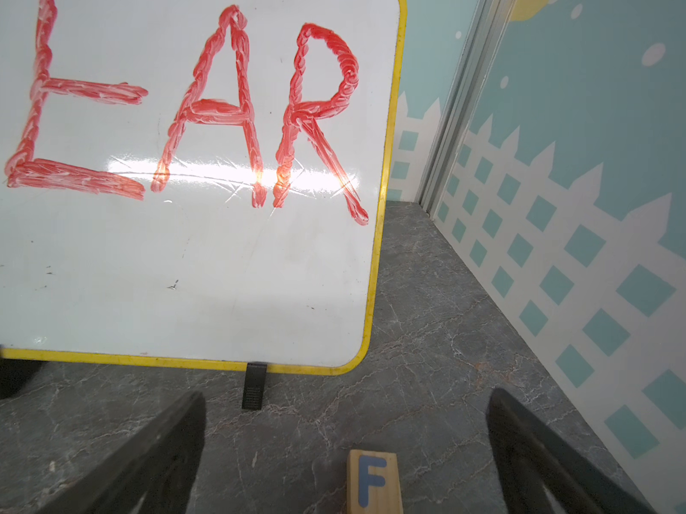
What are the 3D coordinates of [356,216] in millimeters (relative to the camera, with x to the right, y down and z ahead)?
(10, -30, 220)

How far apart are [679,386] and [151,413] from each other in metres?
0.38

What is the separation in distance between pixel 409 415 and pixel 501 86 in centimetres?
40.5

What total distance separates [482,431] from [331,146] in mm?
232

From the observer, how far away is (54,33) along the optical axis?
186 millimetres

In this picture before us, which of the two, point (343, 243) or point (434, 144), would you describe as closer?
point (343, 243)

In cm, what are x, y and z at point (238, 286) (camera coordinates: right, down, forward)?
(-7.5, 2.0, 20.8)

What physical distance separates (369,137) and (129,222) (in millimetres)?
180

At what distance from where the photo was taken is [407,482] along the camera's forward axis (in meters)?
0.19

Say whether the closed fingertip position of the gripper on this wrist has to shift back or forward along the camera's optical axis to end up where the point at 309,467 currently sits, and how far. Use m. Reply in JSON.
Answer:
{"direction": "forward", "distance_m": 0.087}

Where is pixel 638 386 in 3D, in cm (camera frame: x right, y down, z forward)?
(24.3, 9.9, 23.7)

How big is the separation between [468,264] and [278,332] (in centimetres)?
33.7

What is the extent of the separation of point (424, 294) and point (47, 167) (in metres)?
0.33

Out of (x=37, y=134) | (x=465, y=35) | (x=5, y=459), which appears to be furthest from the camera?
(x=465, y=35)

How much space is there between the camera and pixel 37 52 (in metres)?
0.18

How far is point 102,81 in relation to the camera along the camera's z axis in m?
0.19

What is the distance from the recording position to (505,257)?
0.38 m

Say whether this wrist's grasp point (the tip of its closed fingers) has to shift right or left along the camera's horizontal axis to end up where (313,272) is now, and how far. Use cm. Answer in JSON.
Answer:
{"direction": "left", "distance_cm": 2.4}

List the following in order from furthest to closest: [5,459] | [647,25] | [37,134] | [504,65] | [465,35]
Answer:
[465,35], [504,65], [647,25], [37,134], [5,459]

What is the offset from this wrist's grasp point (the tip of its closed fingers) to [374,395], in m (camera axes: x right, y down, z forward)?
(0.023, 0.053, 0.131)

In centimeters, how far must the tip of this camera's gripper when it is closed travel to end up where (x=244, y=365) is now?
13.3

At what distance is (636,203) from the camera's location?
239 mm

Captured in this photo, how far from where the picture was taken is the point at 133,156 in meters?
0.20

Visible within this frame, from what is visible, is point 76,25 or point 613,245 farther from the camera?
point 613,245

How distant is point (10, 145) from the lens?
18.4cm

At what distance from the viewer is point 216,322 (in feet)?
0.67

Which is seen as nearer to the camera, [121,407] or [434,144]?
[121,407]
